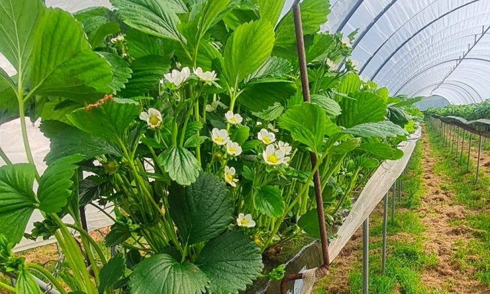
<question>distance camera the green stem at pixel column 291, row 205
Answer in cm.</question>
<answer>Approximately 84.5 cm.</answer>
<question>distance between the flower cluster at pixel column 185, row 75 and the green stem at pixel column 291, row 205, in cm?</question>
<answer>Approximately 32.5 cm.</answer>
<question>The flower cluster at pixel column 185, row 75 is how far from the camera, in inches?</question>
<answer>Approximately 24.7 in.</answer>
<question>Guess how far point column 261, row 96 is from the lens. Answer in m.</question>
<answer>Approximately 0.787 m.</answer>
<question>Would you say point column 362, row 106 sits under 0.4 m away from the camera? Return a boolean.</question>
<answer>False</answer>
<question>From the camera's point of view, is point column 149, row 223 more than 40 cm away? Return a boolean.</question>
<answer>True</answer>
